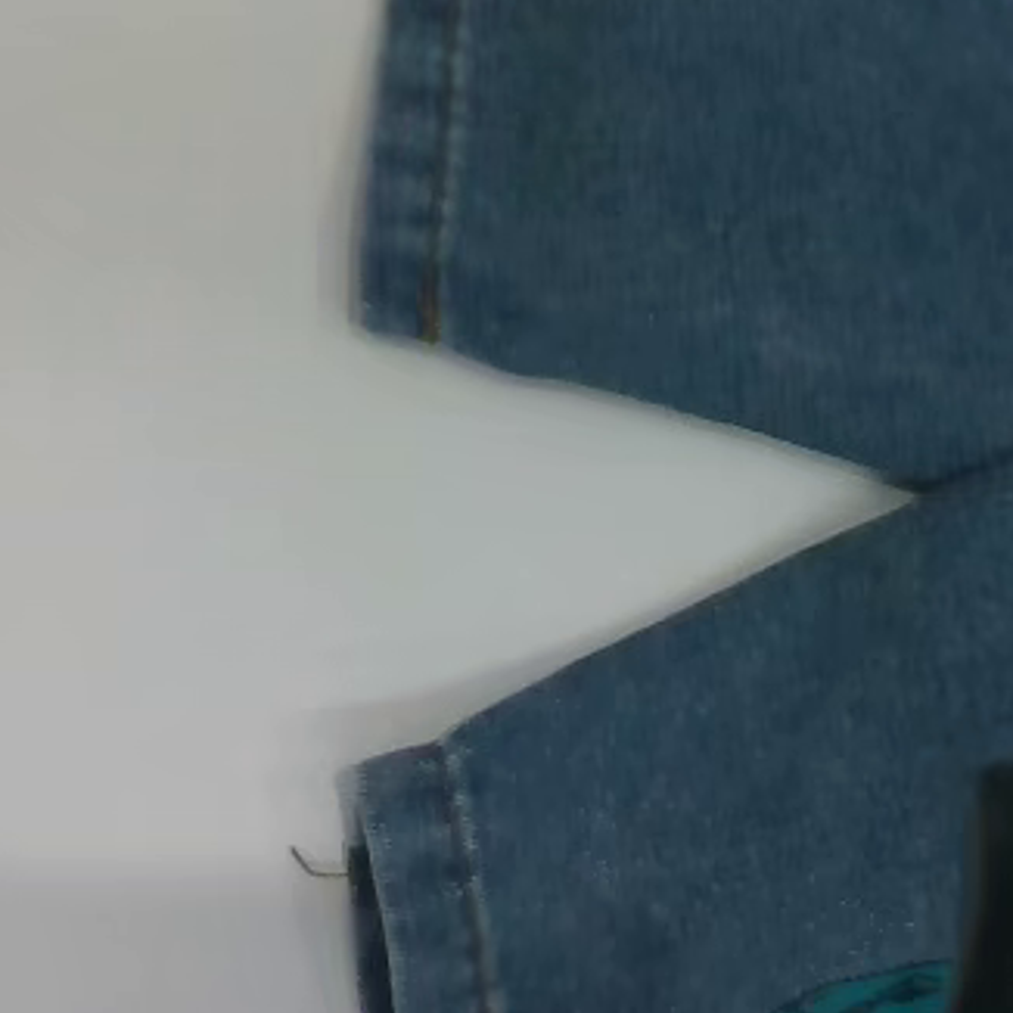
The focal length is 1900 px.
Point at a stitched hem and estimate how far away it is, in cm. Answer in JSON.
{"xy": [414, 141], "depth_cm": 36.7}
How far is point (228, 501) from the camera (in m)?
0.34
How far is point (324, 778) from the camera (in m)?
0.34
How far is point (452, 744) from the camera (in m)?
0.34
